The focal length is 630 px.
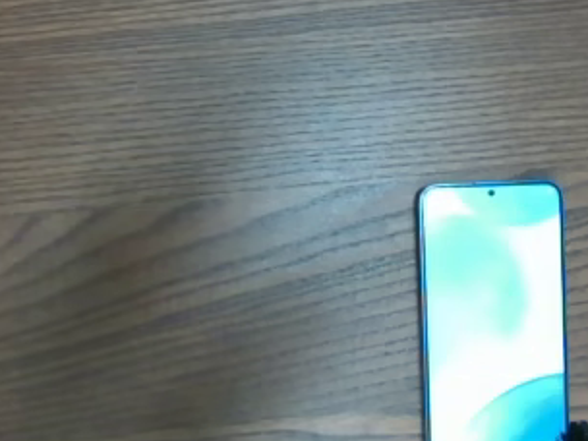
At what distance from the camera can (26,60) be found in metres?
0.321

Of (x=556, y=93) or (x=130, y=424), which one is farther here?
(x=556, y=93)

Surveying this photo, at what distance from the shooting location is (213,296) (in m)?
0.327

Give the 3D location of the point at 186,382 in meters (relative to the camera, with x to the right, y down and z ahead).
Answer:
(-0.057, 0.085, 0.325)

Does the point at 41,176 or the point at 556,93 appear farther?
the point at 556,93

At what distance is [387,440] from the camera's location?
33.3 cm

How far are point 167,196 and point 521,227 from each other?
18.4cm

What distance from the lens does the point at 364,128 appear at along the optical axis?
0.335 m

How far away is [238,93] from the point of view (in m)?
0.330

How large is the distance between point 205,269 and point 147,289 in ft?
0.105

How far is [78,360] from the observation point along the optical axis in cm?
32.0

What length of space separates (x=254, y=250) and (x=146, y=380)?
8.9 centimetres

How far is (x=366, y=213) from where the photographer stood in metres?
0.334

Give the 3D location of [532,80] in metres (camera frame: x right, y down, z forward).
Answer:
(0.127, -0.074, 0.343)

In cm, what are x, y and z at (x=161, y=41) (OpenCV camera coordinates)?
(-6.9, -9.3, 32.7)

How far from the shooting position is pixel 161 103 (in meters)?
0.326

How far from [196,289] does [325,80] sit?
12.9 centimetres

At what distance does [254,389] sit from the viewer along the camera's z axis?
1.076 ft

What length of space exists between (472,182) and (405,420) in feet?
0.428

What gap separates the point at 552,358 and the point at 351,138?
15.6cm
